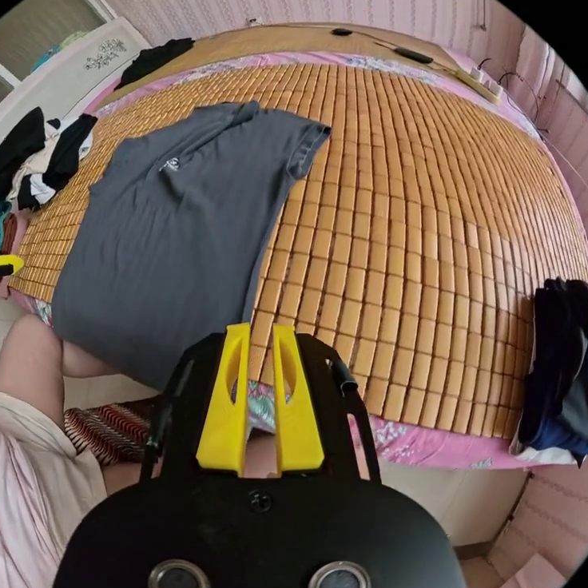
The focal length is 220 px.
| depth of point x=159, y=264 | 28 centimeters. |
| 3D distance between point x=229, y=236 and point x=367, y=342 | 21 centimeters. |
| farther from viewpoint point x=314, y=125 vs point x=387, y=384 | Point x=314, y=125. |
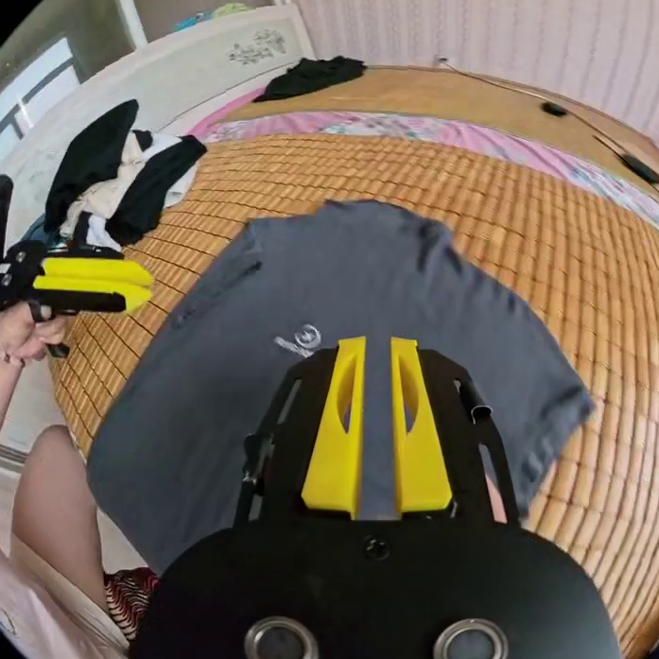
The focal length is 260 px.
| depth of point x=328, y=563 | 4 centimeters. |
| 3D distance between point x=446, y=548 and point x=457, y=340 | 22 centimeters. |
| farther from viewpoint point x=489, y=281 vs point x=281, y=465 | Point x=489, y=281. |
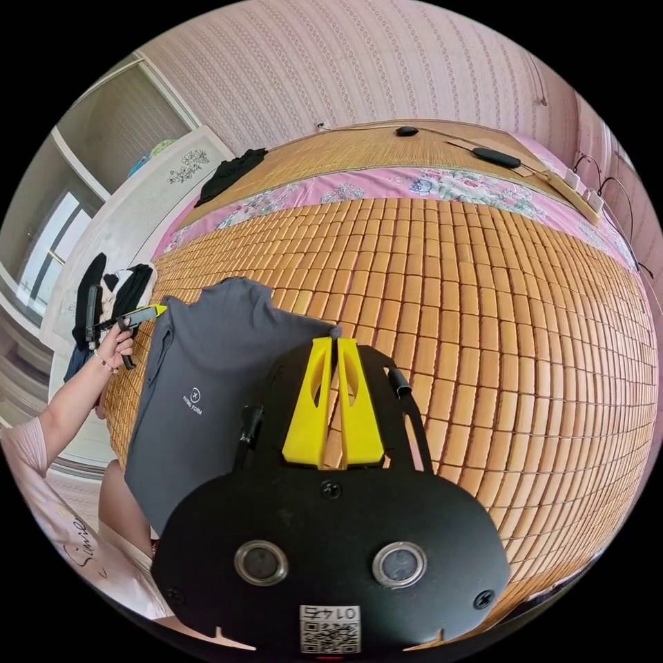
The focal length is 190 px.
| depth of point x=400, y=224 | 25 centimeters. |
| 3D distance between point x=332, y=458 and point x=401, y=206 | 37 centimeters. |
| farther from viewpoint point x=382, y=414 vs point x=360, y=314 | Point x=360, y=314. |
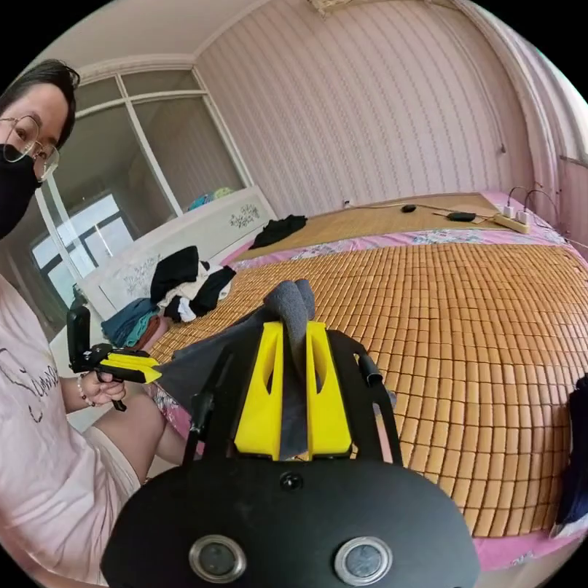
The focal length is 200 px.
| depth of point x=150, y=326 | 81 centimeters. |
| 3D distance between point x=393, y=261 and point x=404, y=169 | 120 centimeters. |
| farther from viewpoint point x=193, y=167 vs point x=393, y=261 | Point x=193, y=167. |
